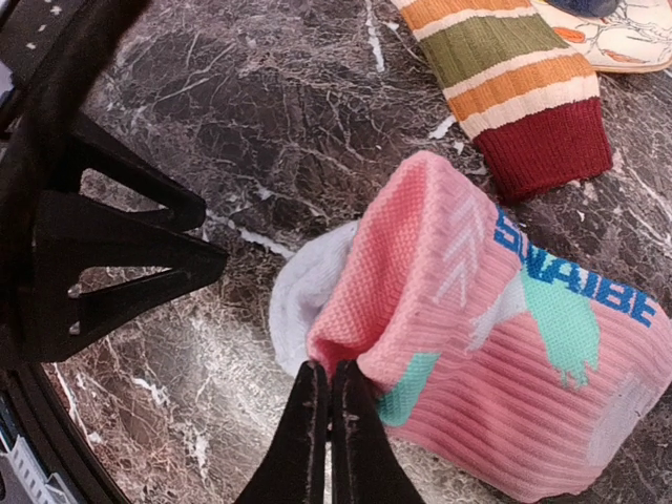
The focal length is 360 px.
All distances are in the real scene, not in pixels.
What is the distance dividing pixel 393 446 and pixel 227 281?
0.400 feet

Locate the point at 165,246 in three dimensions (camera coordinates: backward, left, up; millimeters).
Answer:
(-111, 53, 2)

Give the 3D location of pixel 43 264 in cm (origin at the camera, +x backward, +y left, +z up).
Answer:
(-7.6, 7.5, -0.3)

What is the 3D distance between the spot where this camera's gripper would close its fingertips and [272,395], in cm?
10.7

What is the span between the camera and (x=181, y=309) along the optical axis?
0.195 m

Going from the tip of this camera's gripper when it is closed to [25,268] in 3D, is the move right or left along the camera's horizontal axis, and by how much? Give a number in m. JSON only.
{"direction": "left", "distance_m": 0.083}

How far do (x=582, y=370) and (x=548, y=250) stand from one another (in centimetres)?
7.9

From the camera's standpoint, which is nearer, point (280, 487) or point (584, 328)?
point (280, 487)

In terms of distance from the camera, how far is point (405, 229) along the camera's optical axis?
9.6cm

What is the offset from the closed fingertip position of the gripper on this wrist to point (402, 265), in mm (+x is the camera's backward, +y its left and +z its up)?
(-16, -20, 27)

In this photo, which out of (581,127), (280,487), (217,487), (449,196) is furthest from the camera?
(217,487)

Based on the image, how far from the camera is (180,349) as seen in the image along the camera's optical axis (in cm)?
19.0

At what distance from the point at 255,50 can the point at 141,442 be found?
0.271m

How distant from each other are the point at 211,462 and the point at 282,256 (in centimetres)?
12.5

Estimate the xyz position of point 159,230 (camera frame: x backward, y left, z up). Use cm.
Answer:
(-11.0, 5.5, 0.7)

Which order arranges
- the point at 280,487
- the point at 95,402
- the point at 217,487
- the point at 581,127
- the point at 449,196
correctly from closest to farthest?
the point at 280,487
the point at 449,196
the point at 581,127
the point at 217,487
the point at 95,402

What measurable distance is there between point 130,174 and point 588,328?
17.6 cm

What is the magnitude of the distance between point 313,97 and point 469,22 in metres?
0.101

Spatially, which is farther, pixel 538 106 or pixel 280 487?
pixel 538 106

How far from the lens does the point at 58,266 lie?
0.264ft

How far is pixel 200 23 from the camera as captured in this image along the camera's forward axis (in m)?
0.244

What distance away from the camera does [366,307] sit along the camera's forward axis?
3.86 inches

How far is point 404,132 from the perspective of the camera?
185 mm

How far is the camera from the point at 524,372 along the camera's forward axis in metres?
0.103

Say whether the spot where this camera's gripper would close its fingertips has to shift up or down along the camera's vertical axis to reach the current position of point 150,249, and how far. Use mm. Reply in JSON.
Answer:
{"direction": "up", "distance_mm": 31}

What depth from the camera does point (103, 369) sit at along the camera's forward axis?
20.1 cm
